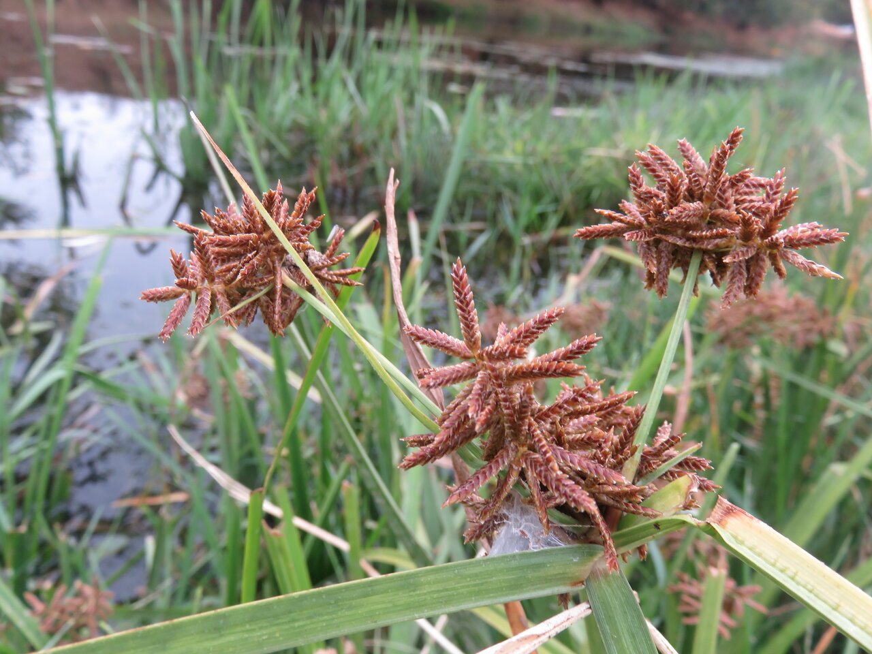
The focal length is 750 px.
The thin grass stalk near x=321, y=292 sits 10 centimetres from the camera.
